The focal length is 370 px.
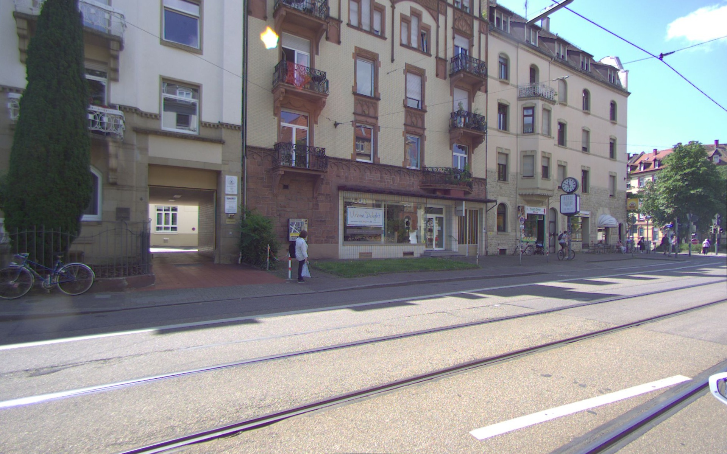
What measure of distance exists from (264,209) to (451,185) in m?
11.4

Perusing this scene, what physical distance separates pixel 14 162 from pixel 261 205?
9.26 meters

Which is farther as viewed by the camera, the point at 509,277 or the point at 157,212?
the point at 157,212

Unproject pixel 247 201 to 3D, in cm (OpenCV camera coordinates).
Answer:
(-536, -124, 1678)

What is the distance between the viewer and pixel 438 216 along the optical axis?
24617mm

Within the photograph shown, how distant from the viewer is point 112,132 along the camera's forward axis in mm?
13750

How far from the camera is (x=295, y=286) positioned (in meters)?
10.4

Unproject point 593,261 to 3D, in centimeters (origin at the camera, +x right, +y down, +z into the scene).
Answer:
(1383, 186, 2270)

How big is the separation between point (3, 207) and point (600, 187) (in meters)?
40.1

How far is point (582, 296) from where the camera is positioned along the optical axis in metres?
9.23

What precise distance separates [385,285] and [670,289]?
8.11 metres

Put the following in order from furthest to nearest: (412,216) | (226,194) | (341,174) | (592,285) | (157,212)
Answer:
(157,212)
(412,216)
(341,174)
(226,194)
(592,285)

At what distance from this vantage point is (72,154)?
9037 millimetres

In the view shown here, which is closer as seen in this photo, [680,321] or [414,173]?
[680,321]

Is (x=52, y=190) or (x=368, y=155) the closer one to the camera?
(x=52, y=190)

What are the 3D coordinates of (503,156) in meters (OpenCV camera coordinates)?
(9.92, -5.13, 27.04)

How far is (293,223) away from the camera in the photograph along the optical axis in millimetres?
17649

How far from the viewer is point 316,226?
736 inches

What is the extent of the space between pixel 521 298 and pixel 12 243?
11.7 metres

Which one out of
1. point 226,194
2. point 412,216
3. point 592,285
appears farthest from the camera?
point 412,216

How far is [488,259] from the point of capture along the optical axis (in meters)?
20.7

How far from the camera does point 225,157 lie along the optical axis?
16.0 meters

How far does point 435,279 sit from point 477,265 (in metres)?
4.62
